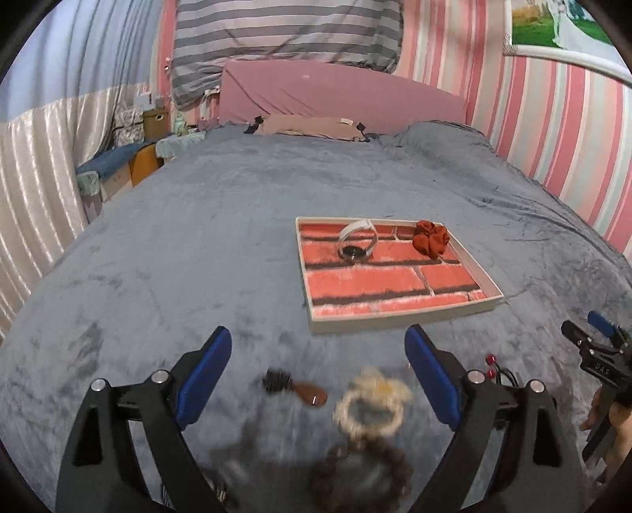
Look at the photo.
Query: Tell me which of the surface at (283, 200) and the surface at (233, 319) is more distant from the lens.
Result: surface at (283, 200)
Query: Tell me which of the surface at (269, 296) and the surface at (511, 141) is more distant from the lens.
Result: surface at (511, 141)
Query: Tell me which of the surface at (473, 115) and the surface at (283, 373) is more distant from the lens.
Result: surface at (473, 115)
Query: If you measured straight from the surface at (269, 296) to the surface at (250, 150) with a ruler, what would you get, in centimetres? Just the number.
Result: 82.4
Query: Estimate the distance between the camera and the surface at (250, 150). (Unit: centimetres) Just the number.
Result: 93.8
